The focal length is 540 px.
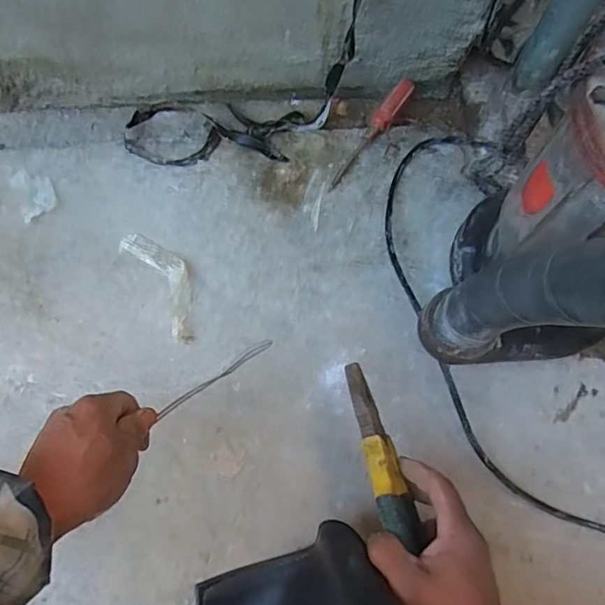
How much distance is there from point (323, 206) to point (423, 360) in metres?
0.193

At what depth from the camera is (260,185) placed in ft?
1.929

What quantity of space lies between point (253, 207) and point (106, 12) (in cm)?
22.3

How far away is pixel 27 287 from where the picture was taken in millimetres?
564

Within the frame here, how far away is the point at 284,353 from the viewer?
1.785 feet

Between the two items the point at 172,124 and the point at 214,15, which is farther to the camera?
the point at 172,124

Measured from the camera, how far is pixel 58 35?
0.511m

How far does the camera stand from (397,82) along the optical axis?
0.604 m

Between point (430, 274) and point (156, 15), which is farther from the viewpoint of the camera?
point (430, 274)

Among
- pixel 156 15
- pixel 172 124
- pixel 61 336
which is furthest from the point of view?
pixel 172 124

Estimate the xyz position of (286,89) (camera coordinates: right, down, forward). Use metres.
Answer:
(-0.018, -0.241, 0.610)

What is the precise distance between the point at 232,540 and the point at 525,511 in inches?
10.86

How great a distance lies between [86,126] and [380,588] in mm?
566

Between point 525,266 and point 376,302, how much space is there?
0.792 ft

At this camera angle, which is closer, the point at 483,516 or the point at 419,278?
the point at 483,516

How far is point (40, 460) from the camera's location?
0.363m

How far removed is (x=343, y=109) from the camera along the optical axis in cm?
62.9

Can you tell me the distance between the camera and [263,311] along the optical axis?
557mm

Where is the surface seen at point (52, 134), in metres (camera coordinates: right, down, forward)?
(-0.290, -0.194, 0.624)

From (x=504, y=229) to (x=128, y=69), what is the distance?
41.3 cm

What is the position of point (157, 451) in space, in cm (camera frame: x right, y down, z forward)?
(-13.9, 14.3, 51.9)

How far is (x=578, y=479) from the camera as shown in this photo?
0.515m

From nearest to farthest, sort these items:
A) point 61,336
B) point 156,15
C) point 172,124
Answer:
point 156,15, point 61,336, point 172,124
